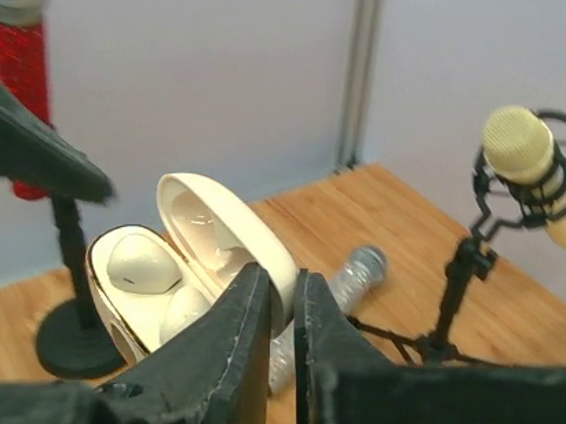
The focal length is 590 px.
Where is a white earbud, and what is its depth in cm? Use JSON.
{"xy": [141, 265], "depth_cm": 14.5}
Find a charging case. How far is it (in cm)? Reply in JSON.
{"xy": [218, 233], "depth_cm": 15.1}
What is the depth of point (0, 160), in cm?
21.1
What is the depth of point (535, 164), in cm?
42.6
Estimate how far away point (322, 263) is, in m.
0.743
